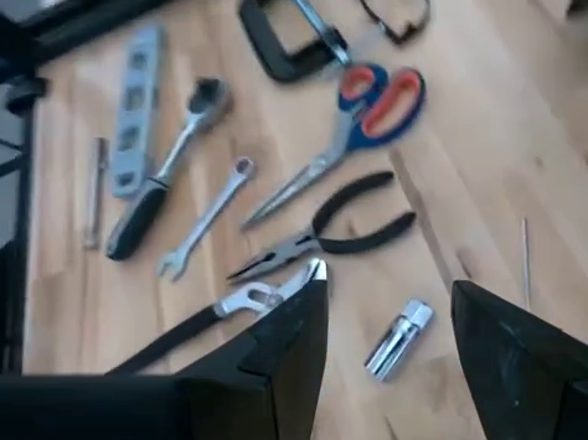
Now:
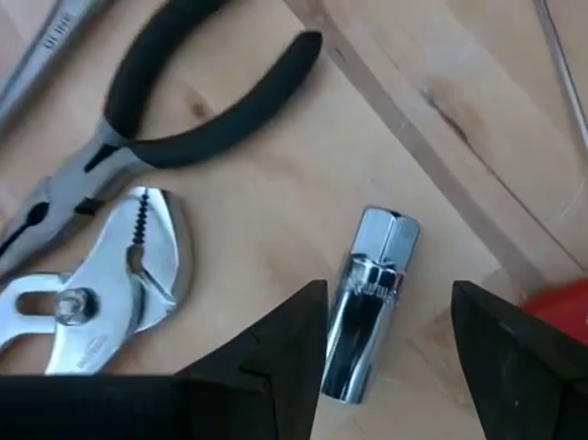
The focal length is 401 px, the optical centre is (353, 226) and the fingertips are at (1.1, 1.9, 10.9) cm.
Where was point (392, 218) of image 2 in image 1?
[422, 305]
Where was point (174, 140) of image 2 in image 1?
[336, 242]
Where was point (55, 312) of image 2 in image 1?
[265, 302]
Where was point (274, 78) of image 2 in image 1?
[389, 229]
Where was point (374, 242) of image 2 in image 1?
[411, 312]
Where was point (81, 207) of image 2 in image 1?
[288, 259]
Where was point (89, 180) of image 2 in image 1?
[296, 249]
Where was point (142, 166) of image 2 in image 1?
[319, 249]
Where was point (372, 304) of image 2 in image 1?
[403, 338]
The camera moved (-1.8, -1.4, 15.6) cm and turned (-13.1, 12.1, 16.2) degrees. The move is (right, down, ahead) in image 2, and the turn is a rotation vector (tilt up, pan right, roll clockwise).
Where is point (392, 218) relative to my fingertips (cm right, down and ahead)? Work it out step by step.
Same point in image 1: (422, 305)
Lens distortion: small
Without the rotation = (422, 305) rotated by (13.1, -12.1, -16.2) degrees = (343, 203)
Disparity in x = 343 − 392 = -49 px
Pixels from centre = 343 − 353 = -10 px
Depth = (focal length × move right − pixels from centre × move ahead) / disparity = (401 × (-1.8) − (-10) × 15.6) / (-49) = (-721.8 − (-156)) / (-49) = -565.8 / (-49) = 11.5 cm
Right of the camera = (x − centre x) × depth / focal length = (392 − 353) × 11.5 / 401 = 1.1 cm
Down from the camera = (y − centre y) × depth / focal length = (218 − 226) × 11.5 / 401 = -0.2 cm
From the fingertips = (right, down, depth) − fingertips = (1.1, -0.2, 11.5) − (1.1, 1.9, 10.9) = (0.0, -2.1, 0.6) cm
Would the fingertips close on that exact spot? maybe
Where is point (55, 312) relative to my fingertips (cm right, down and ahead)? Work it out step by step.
Same point in image 1: (265, 302)
Lens distortion: small
Without the rotation = (265, 302) rotated by (13.1, -12.1, -16.2) degrees = (188, 247)
Disparity in x = 188 − 55 = 133 px
Pixels from centre = 188 − 353 = -165 px
Depth = (focal length × move right − pixels from centre × move ahead) / disparity = (401 × (-1.8) − (-165) × 15.6) / 133 = (-721.8 − (-2574)) / 133 = 1852.2 / 133 = 13.9 cm
Right of the camera ≈ -10.5 cm
Down from the camera ≈ 3.1 cm
From the fingertips = (right, down, depth) − fingertips = (-10.5, 3.1, 13.9) − (1.1, 1.9, 10.9) = (-11.6, 1.2, 3.0) cm
Would the fingertips close on that exact spot? no
